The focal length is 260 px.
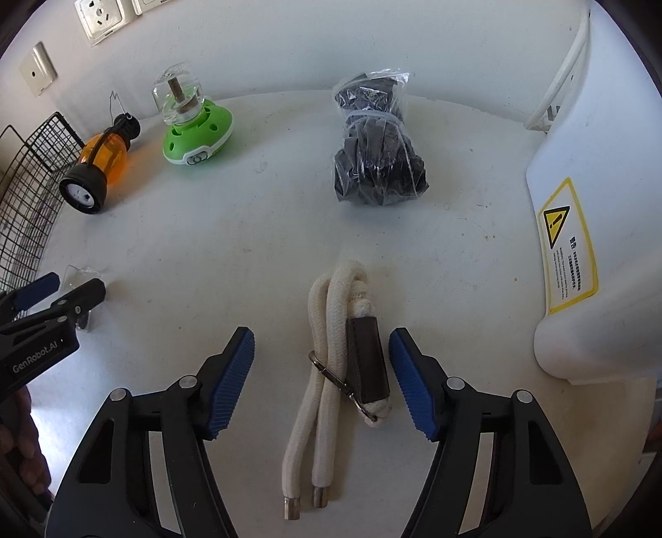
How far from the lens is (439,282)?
13.2 centimetres

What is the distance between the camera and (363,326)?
4.40 inches

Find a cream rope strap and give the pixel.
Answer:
(331,360)

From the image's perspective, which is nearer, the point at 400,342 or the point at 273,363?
the point at 400,342

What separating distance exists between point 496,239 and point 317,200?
0.12m

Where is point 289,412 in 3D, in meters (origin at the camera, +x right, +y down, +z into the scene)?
(-0.016, 0.072, 0.113)

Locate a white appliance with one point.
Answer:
(596,186)

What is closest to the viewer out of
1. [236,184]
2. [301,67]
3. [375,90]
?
[375,90]

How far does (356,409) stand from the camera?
4.36 inches

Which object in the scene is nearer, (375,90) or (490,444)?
(490,444)

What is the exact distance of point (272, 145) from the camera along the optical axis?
0.18 metres

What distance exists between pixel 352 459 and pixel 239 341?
82 millimetres

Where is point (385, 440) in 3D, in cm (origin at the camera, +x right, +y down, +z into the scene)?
(3.3, 8.6, 10.4)

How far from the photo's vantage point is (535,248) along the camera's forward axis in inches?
5.22

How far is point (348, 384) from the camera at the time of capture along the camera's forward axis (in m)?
0.11

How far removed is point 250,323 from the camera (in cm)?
13.1

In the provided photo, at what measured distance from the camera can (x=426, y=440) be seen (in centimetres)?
10.1

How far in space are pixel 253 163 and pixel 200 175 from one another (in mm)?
44

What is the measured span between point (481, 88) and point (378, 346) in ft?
0.87
